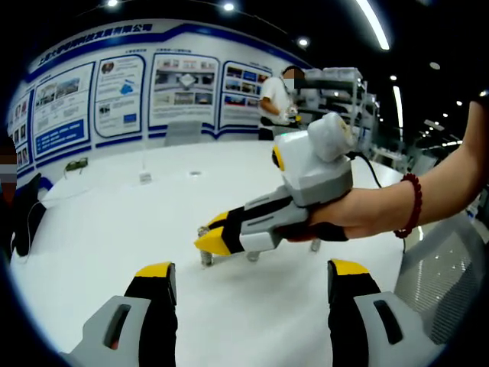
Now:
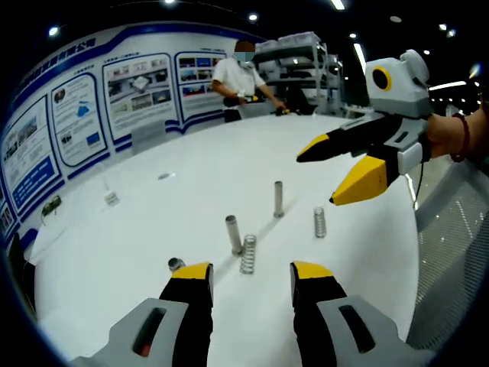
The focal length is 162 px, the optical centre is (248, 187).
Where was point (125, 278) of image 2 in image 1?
[145, 241]
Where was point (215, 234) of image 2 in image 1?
hidden
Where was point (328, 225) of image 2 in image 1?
[323, 243]
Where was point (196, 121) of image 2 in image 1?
[231, 131]
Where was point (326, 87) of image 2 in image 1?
[359, 125]
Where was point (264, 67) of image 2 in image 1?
[305, 94]
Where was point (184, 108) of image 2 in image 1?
[222, 116]
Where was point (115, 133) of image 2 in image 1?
[152, 120]
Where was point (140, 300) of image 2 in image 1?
[154, 260]
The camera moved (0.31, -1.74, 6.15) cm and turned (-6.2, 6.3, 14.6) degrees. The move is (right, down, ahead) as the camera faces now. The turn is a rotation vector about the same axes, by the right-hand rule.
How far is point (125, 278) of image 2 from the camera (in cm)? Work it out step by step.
Match in image 1: (145, 241)
Lens distortion: too large to triangulate
Depth by eye ≈ 15.1 cm
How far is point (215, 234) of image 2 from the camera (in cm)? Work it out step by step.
Match in image 1: hidden, so can't triangulate
Depth by eye ≈ 22.8 cm
